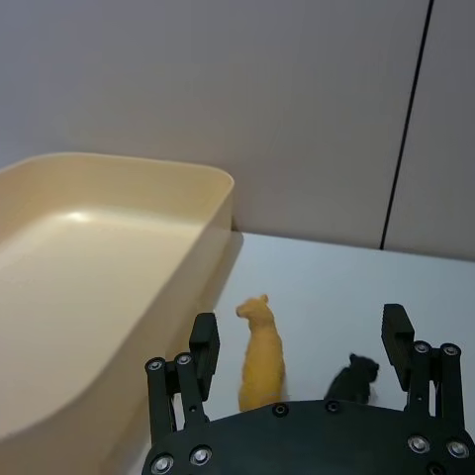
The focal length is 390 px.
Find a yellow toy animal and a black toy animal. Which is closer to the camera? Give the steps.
Yellow toy animal: at (261, 352), depth ≈ 25.7 cm
Black toy animal: at (354, 379), depth ≈ 30.7 cm
Compare the depths: 25.7 < 30.7
Closer to the camera: yellow toy animal
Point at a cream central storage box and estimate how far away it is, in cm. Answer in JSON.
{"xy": [173, 188], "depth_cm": 46.3}
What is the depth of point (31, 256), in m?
0.412
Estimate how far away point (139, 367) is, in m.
0.252
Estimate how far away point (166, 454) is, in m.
0.105
